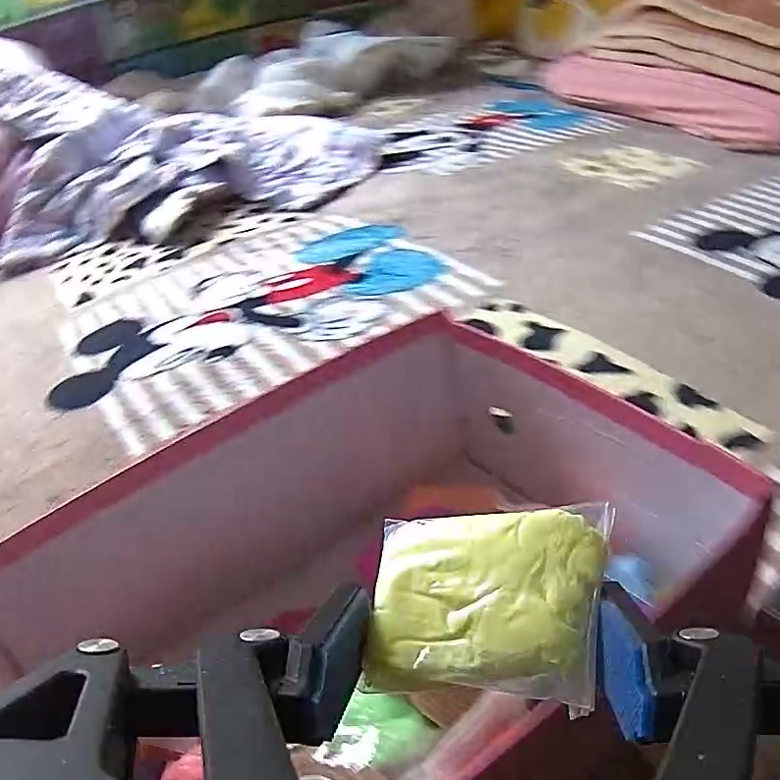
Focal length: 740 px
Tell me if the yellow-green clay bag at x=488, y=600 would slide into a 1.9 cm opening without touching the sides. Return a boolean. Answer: false
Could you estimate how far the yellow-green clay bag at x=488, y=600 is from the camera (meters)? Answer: Approximately 0.14 m.
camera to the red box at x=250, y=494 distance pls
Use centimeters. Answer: It's roughly 34 cm from the lens.
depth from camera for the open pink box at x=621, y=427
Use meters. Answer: About 0.31 m from the camera.
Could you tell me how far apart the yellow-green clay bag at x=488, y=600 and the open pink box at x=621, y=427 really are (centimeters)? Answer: They're about 19 cm apart.
